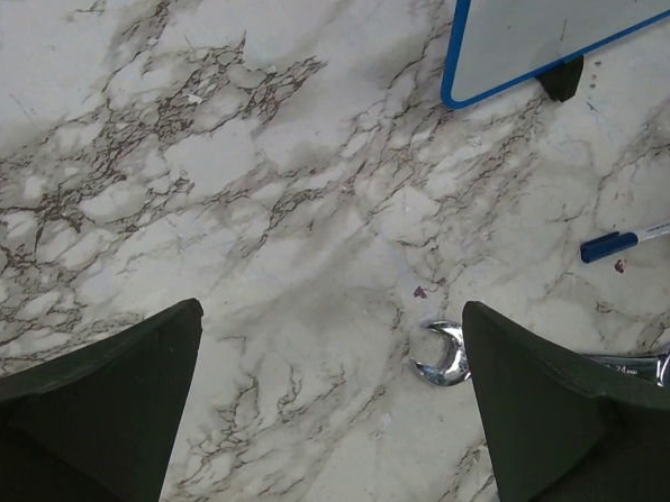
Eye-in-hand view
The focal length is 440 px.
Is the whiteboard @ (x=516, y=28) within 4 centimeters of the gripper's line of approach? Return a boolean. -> False
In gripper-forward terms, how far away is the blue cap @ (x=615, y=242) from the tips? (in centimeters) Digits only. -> 12.7
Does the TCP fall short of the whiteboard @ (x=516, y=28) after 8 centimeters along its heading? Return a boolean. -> True
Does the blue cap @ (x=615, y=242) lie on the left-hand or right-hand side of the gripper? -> right
